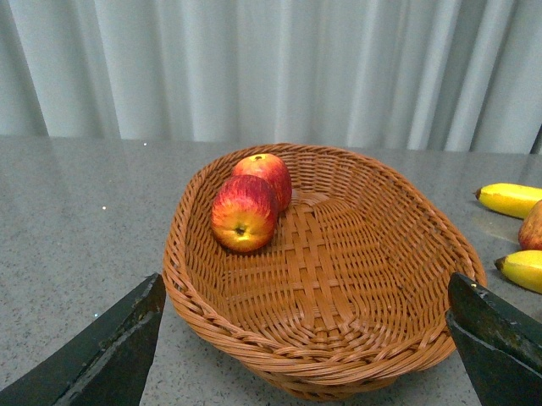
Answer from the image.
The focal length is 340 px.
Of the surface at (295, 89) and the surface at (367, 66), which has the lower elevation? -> surface at (295, 89)
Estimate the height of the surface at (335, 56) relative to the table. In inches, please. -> 6.6
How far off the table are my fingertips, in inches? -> 5.8
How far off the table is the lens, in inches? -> 8.4
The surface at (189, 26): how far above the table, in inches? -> 8.3
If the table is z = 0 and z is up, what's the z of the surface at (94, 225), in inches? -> 0.0
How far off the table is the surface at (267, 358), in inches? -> 2.6
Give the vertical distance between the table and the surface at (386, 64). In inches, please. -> 6.1
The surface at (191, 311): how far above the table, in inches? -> 2.5
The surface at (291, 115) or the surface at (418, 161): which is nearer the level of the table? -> surface at (418, 161)
